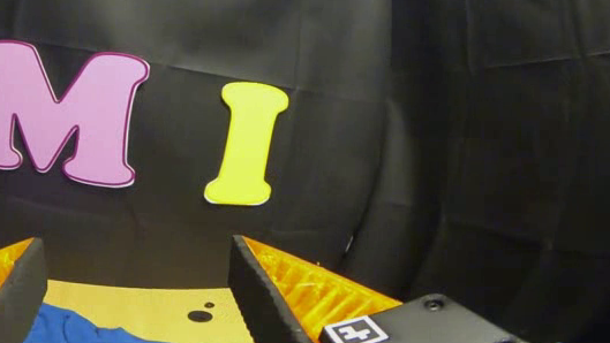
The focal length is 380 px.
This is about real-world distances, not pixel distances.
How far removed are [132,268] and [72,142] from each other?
1.200 feet

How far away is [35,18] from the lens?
478mm

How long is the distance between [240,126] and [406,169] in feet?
1.473

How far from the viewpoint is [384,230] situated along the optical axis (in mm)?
944

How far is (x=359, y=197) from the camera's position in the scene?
0.981 metres

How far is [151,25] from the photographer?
596 millimetres

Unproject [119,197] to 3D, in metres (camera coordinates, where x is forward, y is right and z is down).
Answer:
(0.682, -0.367, 0.071)

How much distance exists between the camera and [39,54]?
1.664 ft

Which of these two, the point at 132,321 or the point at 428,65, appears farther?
the point at 428,65

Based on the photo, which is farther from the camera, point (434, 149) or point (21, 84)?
point (434, 149)

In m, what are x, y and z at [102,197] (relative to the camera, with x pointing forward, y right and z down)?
(0.665, -0.398, 0.074)

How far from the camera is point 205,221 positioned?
79.3cm

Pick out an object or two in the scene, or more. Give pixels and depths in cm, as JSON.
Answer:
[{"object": "table", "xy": [158, 306], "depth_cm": 72.9}]

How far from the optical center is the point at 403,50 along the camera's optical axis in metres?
0.895

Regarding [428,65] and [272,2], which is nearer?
[272,2]

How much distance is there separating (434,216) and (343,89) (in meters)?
0.413

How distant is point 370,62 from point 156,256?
2.349 ft

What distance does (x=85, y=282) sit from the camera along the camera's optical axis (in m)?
0.722
